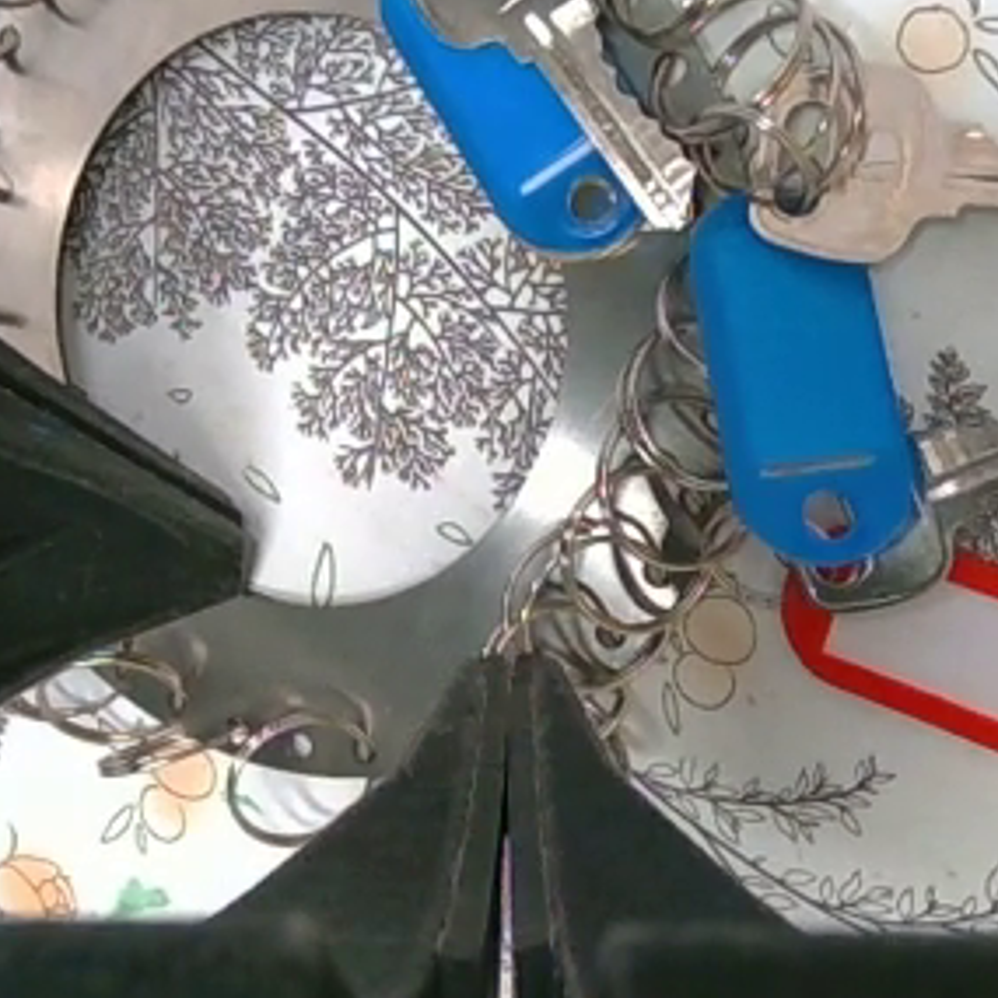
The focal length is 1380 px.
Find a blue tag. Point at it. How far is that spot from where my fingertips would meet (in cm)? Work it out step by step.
Where the fingertips would meet: at (510, 690), depth ~ 14.9 cm
Blue tag: at (803, 393), depth ~ 16.2 cm
Forward = object depth - fingertip depth = 16.2 - 14.9 = 1.3 cm
Right of the fingertips ~ 3.4 cm
Down from the fingertips ~ -3.3 cm
Distance = sqrt(forward**2 + right**2 + down**2) = sqrt(1.3**2 + 3.4**2 + (-3.3)**2) = 4.9 cm
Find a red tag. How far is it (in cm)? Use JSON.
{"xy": [978, 667], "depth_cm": 17.5}
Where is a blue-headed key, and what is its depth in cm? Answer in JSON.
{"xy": [516, 96], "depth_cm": 17.1}
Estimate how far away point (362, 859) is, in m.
0.090
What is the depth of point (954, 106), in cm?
16.6
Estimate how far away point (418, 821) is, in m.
0.096
